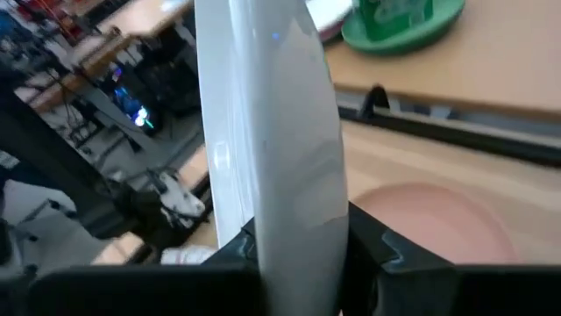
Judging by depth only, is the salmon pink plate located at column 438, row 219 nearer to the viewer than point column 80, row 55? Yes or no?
Yes
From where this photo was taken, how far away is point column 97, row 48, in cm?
Around 182.5 cm.
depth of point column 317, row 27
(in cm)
Point column 317, row 27 sits about 70.6 cm away.
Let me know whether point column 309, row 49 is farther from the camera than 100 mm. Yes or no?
No
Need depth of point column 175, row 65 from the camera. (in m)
Its depth is about 2.295 m.
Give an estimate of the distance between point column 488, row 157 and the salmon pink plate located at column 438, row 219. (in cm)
Around 11.1 cm.
